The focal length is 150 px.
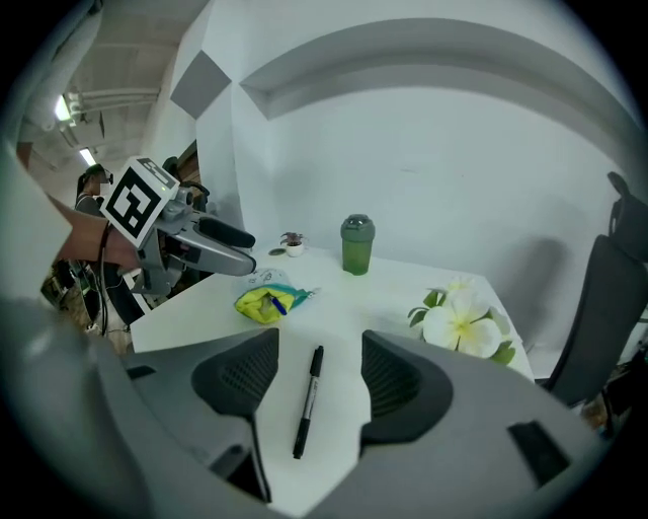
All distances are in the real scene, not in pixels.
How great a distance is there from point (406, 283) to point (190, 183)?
0.899m

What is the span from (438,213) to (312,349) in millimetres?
523

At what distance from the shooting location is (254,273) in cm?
36.7

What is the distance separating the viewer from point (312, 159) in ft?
1.790

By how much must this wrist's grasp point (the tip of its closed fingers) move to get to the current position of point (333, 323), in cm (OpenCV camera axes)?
(2.5, 7.1, 15.8)

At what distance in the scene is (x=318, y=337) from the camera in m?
0.240

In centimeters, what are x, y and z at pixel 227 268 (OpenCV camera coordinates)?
(-10.5, 1.3, 15.0)

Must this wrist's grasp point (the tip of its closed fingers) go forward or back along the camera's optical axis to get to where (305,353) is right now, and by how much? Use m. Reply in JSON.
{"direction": "forward", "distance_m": 0.106}

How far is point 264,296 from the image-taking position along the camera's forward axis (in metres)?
0.284

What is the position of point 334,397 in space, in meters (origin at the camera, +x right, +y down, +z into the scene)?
(0.014, 0.178, 0.151)

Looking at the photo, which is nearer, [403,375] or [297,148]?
[403,375]

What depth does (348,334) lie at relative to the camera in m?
0.243

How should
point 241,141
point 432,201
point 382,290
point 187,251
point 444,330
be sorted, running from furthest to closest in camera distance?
1. point 241,141
2. point 432,201
3. point 382,290
4. point 187,251
5. point 444,330

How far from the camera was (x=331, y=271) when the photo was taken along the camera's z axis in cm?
43.6

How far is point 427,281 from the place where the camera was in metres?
0.360

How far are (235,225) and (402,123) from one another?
0.757 meters

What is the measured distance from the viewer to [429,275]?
38.5 cm

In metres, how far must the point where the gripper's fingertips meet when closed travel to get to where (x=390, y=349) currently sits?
0.058

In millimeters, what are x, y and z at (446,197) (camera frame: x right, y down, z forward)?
(385, -185, 389)

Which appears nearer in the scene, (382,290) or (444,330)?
(444,330)

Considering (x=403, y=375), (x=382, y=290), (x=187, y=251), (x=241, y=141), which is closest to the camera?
(x=403, y=375)

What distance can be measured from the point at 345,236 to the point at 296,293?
179 mm

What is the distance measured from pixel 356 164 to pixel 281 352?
571 millimetres

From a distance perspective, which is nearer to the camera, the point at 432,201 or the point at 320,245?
the point at 432,201

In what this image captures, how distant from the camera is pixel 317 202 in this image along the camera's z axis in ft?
2.003

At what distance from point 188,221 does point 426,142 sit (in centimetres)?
60.5

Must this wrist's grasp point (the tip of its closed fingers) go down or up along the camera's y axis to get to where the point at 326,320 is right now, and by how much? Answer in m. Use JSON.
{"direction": "down", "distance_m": 0.068}
